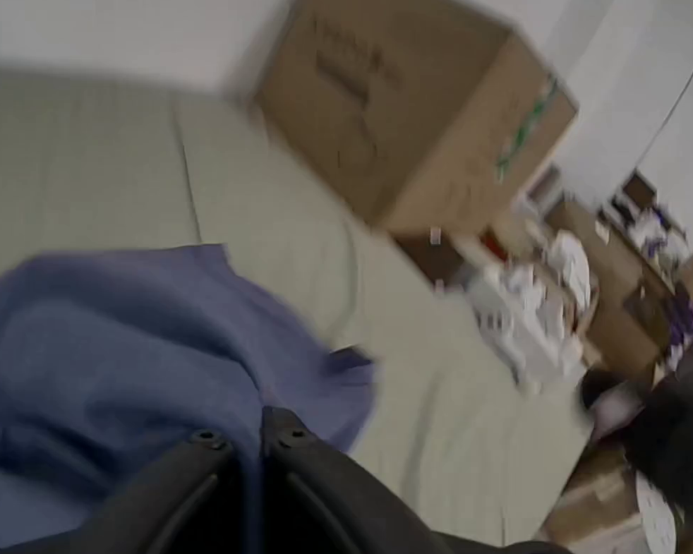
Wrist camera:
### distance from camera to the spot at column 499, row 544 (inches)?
16.8 in.

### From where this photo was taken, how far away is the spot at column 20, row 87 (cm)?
55.2 cm.

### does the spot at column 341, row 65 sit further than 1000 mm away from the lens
No.

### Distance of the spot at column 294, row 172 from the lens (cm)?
85.1 cm.

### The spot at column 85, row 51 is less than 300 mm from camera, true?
No.

